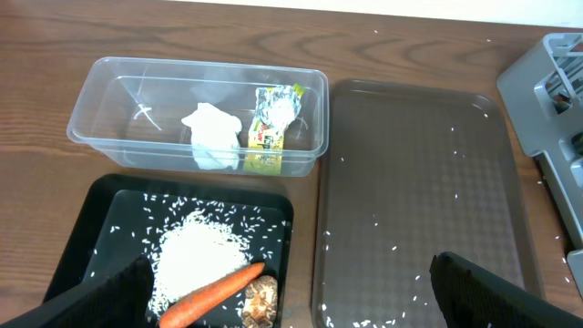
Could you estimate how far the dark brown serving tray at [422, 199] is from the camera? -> From the viewpoint of this photo, the dark brown serving tray at [422, 199] is 43.7 centimeters away.
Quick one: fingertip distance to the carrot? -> Measured at the fingertips, my distance to the carrot is 30.6 centimeters.
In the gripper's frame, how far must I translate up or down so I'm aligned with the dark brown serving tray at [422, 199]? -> In the tool frame, the vertical correction needed to align with the dark brown serving tray at [422, 199] is 16.7 centimeters down.
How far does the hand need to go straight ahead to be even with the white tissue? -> Moving straight along its axis, the tool tip reaches the level of the white tissue after 35.9 centimeters.
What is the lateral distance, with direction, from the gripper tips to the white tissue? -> The side offset from the fingertips to the white tissue works out to 11.9 centimeters left.
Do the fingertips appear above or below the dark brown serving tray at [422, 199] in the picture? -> In the picture, the fingertips are below the dark brown serving tray at [422, 199].
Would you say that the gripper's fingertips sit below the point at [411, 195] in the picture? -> Yes.
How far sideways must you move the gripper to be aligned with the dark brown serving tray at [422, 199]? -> To be in line with the dark brown serving tray at [422, 199], the fingertips should slide 19.0 centimeters right.
